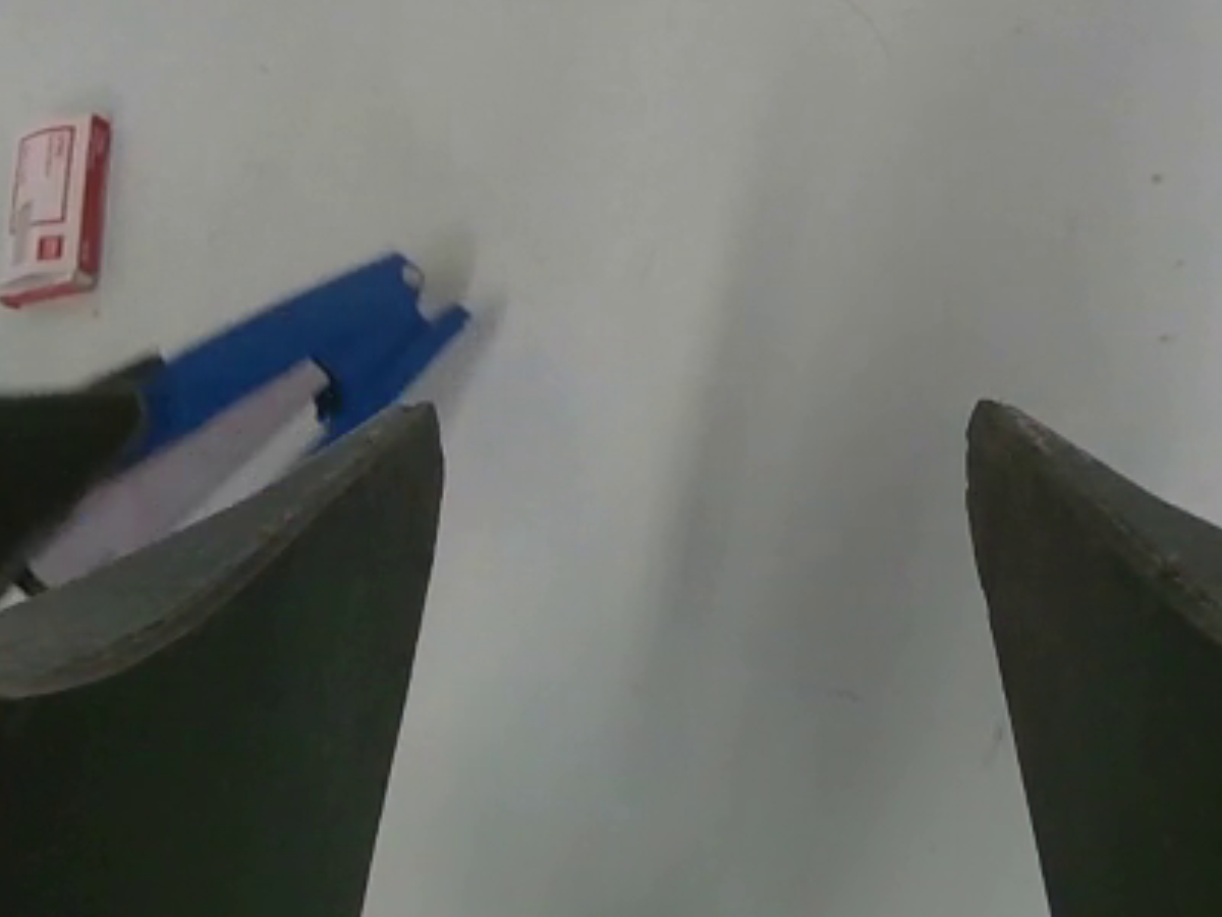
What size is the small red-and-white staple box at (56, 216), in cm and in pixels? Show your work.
True span ≈ 7.6 cm
Edge pixels: (46, 299), (70, 117)
Apparent span = √((70 - 46)² + (299 - 117)²) = 184 px
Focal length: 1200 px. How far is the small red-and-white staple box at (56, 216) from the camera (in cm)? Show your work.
Depth = focal length × true span / apparent span = 1200 × 7.6 / 184 = 49.6 cm
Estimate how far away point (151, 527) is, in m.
0.30
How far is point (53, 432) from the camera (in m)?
0.28
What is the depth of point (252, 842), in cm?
8.9
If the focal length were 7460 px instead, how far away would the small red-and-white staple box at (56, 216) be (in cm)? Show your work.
Depth = focal length × true span / apparent span = 7460 × 7.6 / 184 = 308.1 cm
